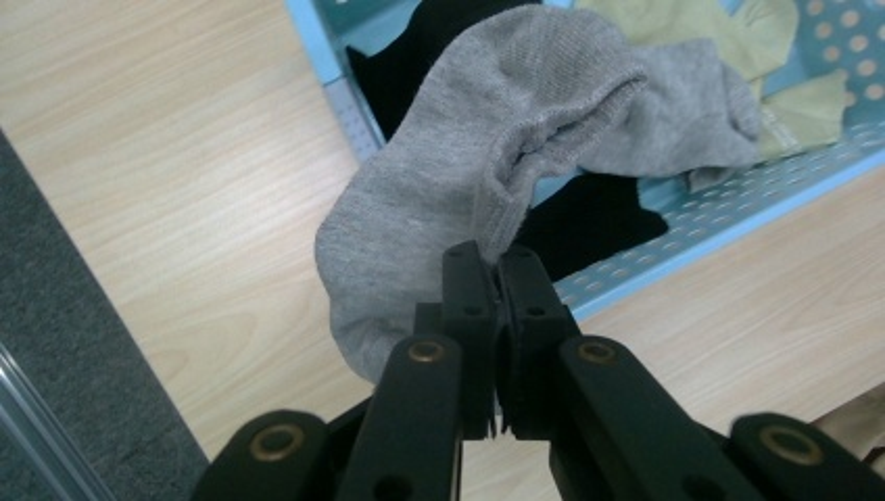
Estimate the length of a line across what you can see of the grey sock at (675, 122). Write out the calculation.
Actual span ≈ 7.9 cm
Endpoints: (666, 175), (690, 42)
Apparent span = √((690 − 666)² + (175 − 42)²) = 135 px
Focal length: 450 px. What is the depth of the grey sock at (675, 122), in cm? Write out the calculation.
Distance from the camera = focal length × actual span ÷ apparent span = 450 × 7.9 ÷ 135 = 26.3 cm
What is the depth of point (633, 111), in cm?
26.7
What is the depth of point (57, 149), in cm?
26.3
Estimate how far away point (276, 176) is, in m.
0.275
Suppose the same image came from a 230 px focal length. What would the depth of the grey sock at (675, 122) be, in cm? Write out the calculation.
Distance from the camera = focal length × actual span ÷ apparent span = 230 × 7.9 ÷ 135 = 13.5 cm
